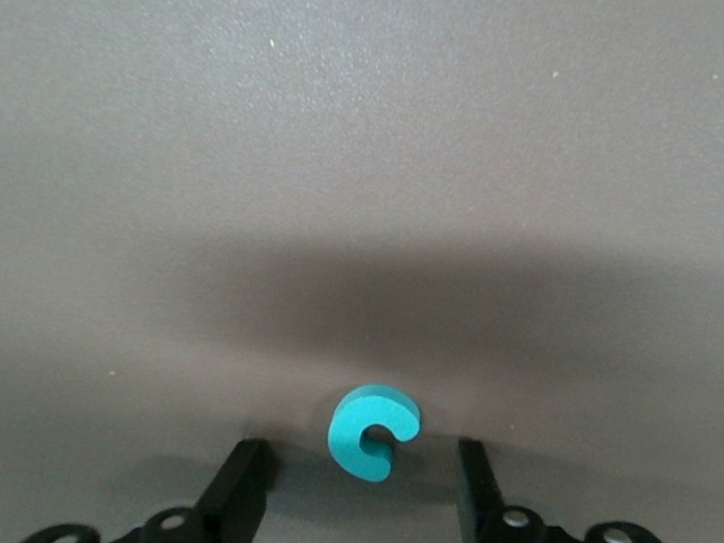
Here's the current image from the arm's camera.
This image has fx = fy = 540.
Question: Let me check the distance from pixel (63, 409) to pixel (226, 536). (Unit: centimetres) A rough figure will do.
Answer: I'd say 6cm.

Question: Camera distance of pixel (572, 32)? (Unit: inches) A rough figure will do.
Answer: I'd estimate 5in.

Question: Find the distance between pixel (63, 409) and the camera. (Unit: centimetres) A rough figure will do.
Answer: 16cm.

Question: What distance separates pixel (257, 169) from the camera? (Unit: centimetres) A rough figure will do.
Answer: Depth: 14cm.

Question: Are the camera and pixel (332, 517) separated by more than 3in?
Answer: yes

